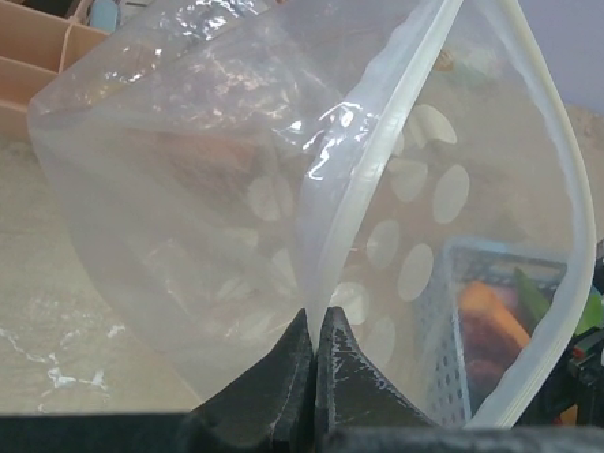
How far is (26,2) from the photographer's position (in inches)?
18.50

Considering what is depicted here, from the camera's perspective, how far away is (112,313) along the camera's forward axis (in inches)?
16.54

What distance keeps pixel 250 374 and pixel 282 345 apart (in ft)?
0.06

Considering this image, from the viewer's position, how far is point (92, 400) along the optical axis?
0.39 meters

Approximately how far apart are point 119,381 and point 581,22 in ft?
2.22

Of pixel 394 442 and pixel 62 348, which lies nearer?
pixel 394 442

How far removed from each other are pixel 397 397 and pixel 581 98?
814mm

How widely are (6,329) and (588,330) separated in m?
0.39

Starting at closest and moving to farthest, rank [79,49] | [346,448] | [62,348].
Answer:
[346,448], [62,348], [79,49]

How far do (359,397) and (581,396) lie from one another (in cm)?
26.8

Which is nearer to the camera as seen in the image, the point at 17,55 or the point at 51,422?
the point at 51,422

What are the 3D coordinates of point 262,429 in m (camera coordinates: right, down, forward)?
(-0.005, 0.027, 0.070)

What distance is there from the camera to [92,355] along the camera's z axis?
40.2cm

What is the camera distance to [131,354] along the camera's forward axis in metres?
0.41

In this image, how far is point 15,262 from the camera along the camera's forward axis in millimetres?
420

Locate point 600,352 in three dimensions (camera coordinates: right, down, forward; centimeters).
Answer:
(17.4, 7.4, 29.3)

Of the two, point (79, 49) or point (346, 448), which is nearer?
point (346, 448)

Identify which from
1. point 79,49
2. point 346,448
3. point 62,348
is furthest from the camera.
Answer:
point 79,49

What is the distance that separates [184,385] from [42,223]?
173 mm

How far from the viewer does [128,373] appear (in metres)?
0.40

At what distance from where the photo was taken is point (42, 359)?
0.39 m

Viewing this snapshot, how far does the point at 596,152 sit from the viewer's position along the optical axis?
717 millimetres

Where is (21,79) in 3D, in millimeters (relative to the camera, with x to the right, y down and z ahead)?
(-223, -117, 442)
